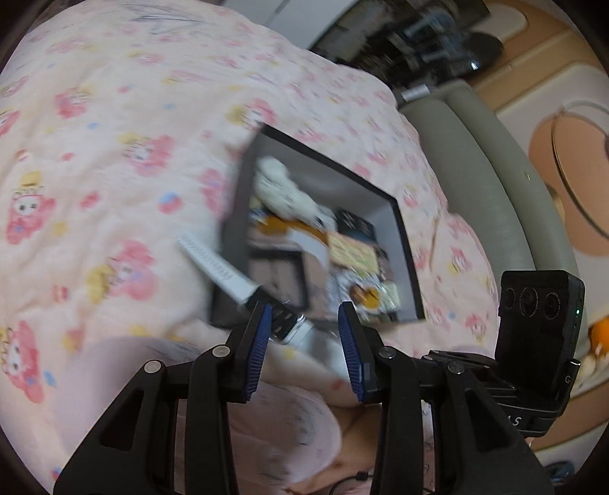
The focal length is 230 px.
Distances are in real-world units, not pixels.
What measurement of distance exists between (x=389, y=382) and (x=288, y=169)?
32.4cm

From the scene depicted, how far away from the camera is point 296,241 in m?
0.291

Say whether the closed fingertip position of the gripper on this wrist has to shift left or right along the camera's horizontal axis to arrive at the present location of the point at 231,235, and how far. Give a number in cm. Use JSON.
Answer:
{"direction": "left", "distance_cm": 7.4}

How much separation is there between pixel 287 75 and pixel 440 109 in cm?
96.5

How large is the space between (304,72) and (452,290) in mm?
823

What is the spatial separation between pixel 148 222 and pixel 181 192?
0.055 m

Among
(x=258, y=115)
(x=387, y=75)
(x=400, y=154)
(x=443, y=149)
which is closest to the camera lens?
(x=258, y=115)

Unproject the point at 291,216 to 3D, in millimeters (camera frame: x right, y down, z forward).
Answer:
(-15, -40, 297)

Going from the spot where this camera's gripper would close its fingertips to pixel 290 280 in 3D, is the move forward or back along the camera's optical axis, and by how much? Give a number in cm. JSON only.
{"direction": "forward", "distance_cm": 12.9}

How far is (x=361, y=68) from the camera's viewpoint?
4.769 ft

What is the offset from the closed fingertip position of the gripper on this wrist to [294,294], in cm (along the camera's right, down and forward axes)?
(-0.9, 1.5, 12.2)

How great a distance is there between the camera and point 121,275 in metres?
0.188

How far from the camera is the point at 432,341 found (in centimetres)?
41.9

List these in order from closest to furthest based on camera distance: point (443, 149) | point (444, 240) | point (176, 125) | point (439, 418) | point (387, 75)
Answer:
point (439, 418), point (176, 125), point (444, 240), point (443, 149), point (387, 75)

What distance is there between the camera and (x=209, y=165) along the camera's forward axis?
290 millimetres

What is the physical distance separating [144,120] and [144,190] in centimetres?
14.1

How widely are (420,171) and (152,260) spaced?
82.6cm

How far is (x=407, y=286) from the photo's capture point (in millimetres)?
365

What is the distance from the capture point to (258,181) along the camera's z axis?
28.2cm

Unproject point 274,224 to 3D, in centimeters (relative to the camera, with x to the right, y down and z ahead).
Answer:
(-3.6, -2.9, 29.1)

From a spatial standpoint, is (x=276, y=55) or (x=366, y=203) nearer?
(x=366, y=203)

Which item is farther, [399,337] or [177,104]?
[399,337]

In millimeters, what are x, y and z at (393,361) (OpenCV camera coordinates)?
(31, 40, 71)

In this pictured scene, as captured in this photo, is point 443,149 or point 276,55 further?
point 443,149

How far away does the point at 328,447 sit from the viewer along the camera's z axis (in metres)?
0.199

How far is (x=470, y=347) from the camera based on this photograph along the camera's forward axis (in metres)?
0.419

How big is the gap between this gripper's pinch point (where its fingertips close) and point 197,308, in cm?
13.8
